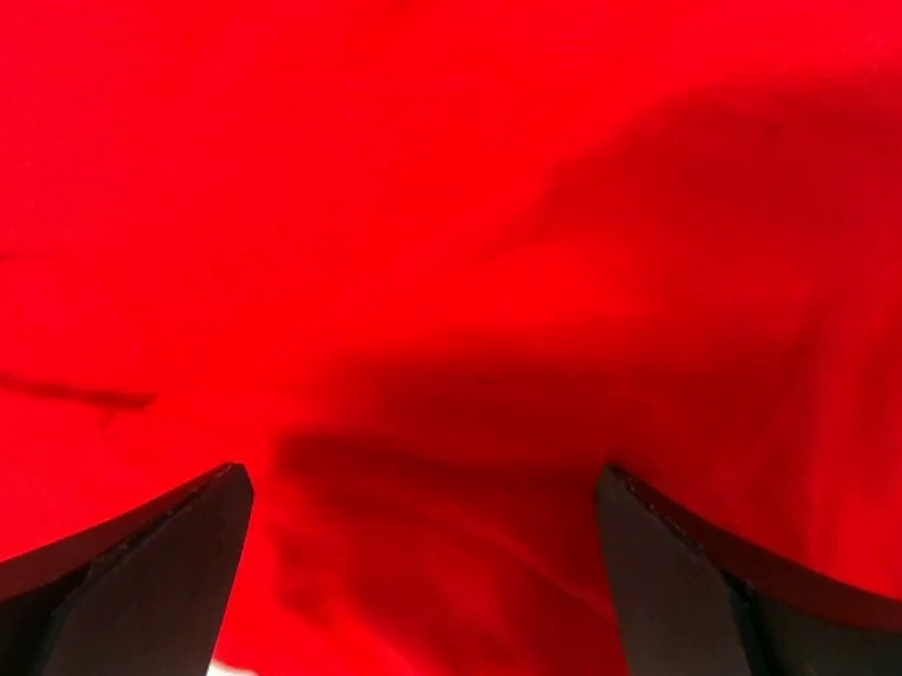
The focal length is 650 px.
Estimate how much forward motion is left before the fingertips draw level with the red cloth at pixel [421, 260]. 0.041 m
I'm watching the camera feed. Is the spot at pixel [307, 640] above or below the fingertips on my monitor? below
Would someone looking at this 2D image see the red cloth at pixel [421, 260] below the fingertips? no
